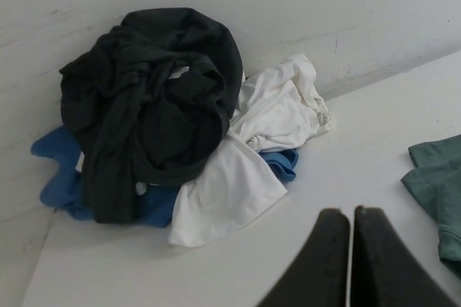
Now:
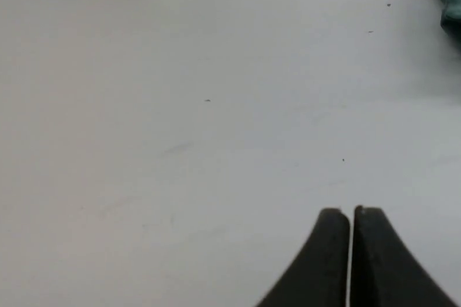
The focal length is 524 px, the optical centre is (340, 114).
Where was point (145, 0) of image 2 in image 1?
[186, 283]
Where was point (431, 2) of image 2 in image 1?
[425, 224]
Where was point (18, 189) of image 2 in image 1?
out of view
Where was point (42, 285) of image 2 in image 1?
out of view
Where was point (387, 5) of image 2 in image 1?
hidden
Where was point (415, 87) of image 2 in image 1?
out of view
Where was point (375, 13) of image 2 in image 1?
hidden
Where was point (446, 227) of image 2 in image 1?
out of view
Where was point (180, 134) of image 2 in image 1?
out of view
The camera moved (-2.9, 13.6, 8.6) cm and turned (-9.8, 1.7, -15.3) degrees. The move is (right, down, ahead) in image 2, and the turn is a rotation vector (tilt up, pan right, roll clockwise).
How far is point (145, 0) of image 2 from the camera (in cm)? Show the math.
Match in image 1: (186, 283)
Lens distortion: small
With the camera's turn undone = (186, 283) rotated by (9.8, -1.7, 15.3) degrees = (148, 144)
Shift in y = 144 − 0 = 144 px
Pixels from centre = 144 − 114 = 30 px
Depth = (focal length × move down − pixels from centre × move ahead) / shift = (524 × 13.6 − 30 × 8.6) / 144 = (7126.4 − 258) / 144 = 6868.4 / 144 = 47.7 cm
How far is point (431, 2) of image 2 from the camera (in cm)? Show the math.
Match in image 1: (425, 224)
Lens distortion: small
With the camera's turn undone = (425, 224) rotated by (9.8, -1.7, 15.3) degrees = (388, 149)
Shift in y = 149 − 2 = 147 px
Pixels from centre = 149 − 114 = 35 px
Depth = (focal length × move down − pixels from centre × move ahead) / shift = (524 × 13.6 − 35 × 8.6) / 147 = (7126.4 − 301) / 147 = 6825.4 / 147 = 46.4 cm
